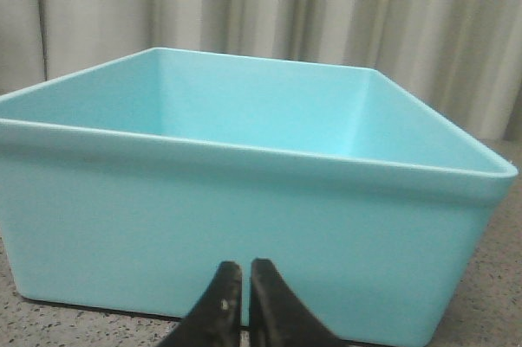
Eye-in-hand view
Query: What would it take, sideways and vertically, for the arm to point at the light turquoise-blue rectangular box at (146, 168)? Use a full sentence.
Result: The end effector points straight at the light turquoise-blue rectangular box at (146, 168) after shifting 4.0 centimetres to the left and 1.7 centimetres up.
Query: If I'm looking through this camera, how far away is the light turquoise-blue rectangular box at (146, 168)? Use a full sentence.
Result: The light turquoise-blue rectangular box at (146, 168) appears at a camera distance of 18.0 centimetres.
